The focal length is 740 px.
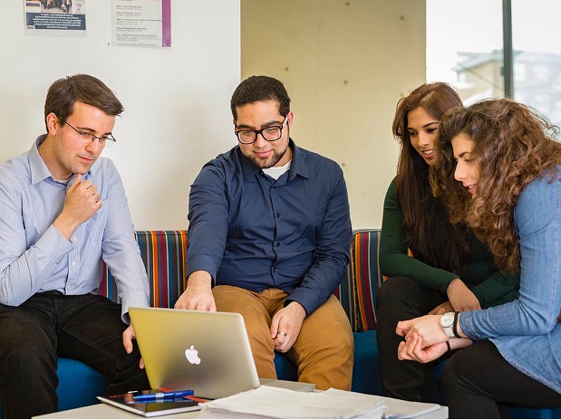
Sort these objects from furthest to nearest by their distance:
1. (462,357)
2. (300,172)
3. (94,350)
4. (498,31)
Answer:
1. (498,31)
2. (300,172)
3. (94,350)
4. (462,357)

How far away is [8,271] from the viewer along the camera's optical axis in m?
2.21

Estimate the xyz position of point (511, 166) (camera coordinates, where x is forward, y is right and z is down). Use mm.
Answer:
(1842, 576, -110)

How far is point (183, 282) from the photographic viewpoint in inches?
112

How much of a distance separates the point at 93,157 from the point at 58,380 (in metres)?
0.72

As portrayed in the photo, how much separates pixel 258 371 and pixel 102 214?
772mm

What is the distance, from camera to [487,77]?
18.1 feet

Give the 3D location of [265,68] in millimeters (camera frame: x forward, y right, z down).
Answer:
(4867, -96, -935)

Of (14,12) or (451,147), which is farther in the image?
(14,12)

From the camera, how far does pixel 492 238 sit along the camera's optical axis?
75.7 inches

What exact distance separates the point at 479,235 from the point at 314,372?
26.1 inches

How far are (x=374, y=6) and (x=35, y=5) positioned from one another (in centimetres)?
283

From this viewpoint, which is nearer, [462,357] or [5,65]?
[462,357]

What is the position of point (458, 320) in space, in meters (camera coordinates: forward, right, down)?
(1.92, 0.46, 0.29)

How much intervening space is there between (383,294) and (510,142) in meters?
0.67

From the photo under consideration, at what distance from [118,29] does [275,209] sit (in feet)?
3.34

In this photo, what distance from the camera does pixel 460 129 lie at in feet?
6.41

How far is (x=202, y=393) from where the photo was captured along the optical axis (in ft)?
5.56

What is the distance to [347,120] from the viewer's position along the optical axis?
5052 mm

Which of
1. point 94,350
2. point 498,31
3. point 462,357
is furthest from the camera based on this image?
point 498,31

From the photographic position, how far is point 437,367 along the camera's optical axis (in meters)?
2.27

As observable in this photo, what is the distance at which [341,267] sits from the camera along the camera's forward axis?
2620 mm

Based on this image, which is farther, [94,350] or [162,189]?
[162,189]
